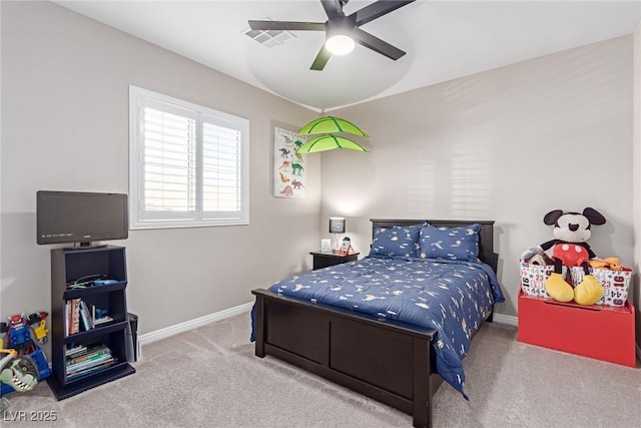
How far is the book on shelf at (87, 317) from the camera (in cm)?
231.5
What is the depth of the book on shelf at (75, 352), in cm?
235.4
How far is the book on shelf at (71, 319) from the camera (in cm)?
223.2
